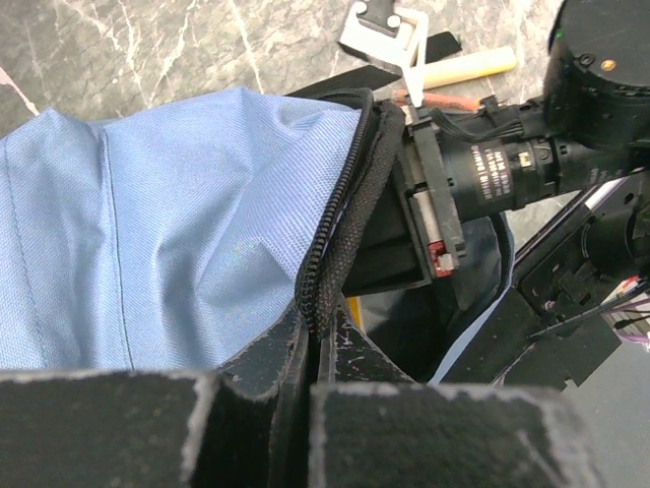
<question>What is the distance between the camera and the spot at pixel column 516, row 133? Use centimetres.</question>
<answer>It's about 22.4cm away.</answer>
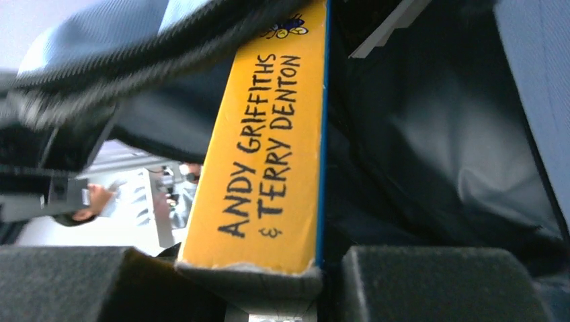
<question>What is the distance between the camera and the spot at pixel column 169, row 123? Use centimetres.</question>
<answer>It's about 17.8cm away.</answer>
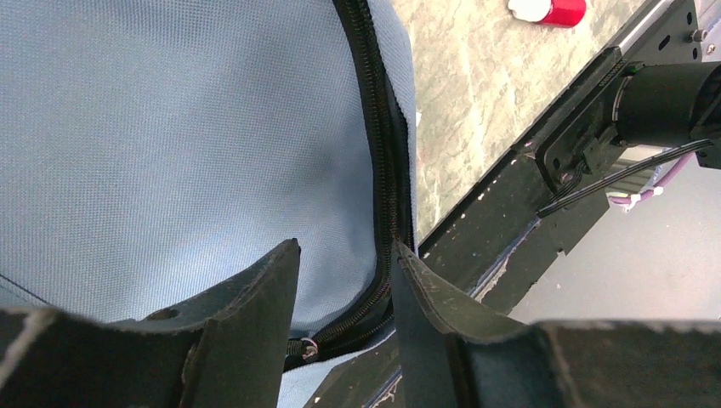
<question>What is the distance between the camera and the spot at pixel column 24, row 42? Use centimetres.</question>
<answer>It's about 12.3cm away.</answer>
